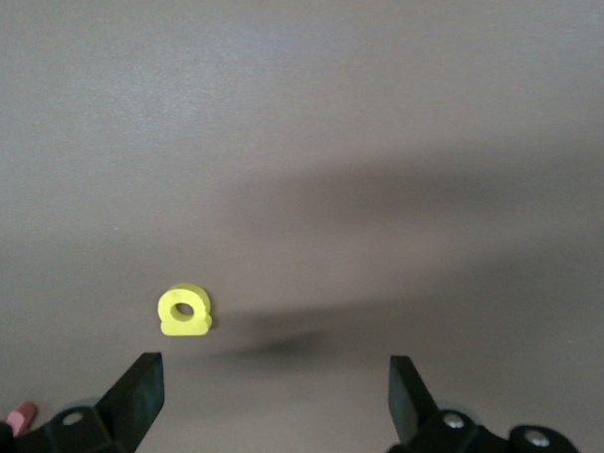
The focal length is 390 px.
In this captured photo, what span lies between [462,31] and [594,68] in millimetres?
60

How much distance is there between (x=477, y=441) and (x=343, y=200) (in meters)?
0.112

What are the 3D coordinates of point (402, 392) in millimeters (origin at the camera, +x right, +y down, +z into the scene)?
(33, 55, 127)

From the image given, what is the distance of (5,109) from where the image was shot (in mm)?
182

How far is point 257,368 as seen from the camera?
20.5 cm

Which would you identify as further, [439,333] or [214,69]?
[439,333]

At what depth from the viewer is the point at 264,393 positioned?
0.684ft

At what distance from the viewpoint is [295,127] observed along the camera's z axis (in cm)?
17.7

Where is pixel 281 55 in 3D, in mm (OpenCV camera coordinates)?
(-9, -76, 170)

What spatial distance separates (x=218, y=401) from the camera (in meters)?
0.211

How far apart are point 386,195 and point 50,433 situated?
0.150m

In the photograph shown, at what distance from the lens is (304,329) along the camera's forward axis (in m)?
0.199

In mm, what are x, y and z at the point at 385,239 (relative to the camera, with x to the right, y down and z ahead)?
(40, 6, 187)

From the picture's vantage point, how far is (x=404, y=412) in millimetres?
125

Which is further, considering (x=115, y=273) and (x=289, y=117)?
(x=115, y=273)

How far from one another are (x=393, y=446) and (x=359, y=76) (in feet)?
0.472

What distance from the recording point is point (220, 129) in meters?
0.179

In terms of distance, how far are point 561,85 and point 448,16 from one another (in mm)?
59

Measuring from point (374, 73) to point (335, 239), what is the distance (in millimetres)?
78

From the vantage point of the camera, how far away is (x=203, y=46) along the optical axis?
0.562 feet
